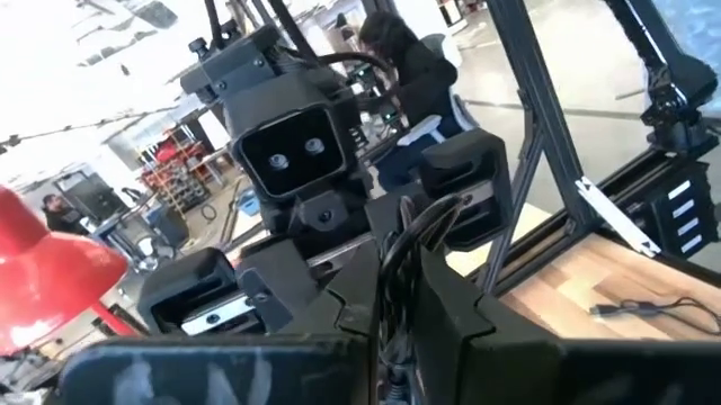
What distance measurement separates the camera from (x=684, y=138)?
660mm

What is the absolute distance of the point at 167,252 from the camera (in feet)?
15.876

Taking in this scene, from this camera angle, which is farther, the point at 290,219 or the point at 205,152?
the point at 205,152

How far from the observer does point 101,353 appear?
3.4 centimetres

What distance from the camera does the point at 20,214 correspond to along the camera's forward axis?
11.98 inches

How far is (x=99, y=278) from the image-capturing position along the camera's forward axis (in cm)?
32.7

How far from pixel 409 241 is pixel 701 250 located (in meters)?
0.841

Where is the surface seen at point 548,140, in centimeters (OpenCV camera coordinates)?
(29.9, -10.7, 58.6)

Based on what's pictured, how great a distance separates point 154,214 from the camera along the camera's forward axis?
4.747m

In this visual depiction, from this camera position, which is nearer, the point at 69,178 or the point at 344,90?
the point at 344,90

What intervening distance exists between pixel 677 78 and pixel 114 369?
845 millimetres

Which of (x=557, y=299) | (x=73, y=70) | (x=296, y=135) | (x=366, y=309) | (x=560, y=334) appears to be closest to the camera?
(x=366, y=309)

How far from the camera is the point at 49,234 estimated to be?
320 mm

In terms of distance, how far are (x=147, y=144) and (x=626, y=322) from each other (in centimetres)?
526.9

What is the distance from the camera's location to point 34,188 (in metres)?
4.177

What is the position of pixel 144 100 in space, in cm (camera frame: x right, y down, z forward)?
(-263.5, -127.5, 436.6)

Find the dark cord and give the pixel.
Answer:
(397, 253)

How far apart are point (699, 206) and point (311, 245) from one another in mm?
789
